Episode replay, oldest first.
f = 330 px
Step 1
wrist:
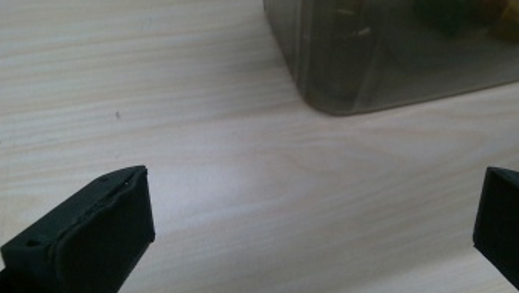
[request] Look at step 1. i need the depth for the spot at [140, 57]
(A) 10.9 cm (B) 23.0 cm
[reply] (B)
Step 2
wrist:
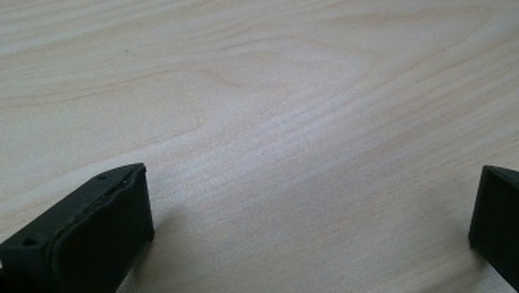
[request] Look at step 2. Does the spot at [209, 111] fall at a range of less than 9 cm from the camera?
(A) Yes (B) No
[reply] (B)
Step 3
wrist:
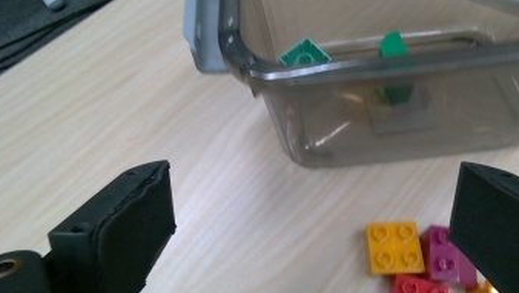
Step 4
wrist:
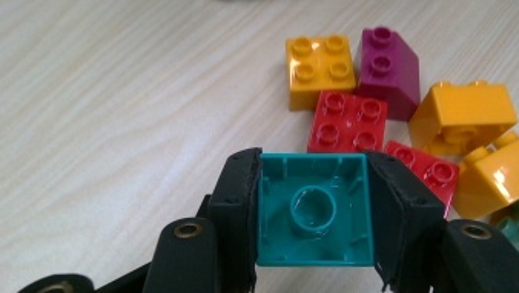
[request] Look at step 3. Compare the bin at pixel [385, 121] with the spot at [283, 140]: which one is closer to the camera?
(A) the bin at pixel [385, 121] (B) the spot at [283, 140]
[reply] (A)
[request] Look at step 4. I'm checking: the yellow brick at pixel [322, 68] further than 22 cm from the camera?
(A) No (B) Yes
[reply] (A)
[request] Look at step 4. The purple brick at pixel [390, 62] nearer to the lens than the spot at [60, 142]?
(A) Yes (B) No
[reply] (A)
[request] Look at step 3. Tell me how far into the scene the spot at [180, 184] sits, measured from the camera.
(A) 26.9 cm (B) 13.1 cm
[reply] (A)
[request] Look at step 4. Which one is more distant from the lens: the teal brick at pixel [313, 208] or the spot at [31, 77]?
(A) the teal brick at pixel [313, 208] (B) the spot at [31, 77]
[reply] (B)
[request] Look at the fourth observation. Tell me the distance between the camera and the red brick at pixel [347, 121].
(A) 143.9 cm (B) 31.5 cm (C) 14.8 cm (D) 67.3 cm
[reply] (C)
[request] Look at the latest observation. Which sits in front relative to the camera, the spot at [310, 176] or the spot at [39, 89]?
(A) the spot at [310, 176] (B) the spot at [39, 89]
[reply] (A)
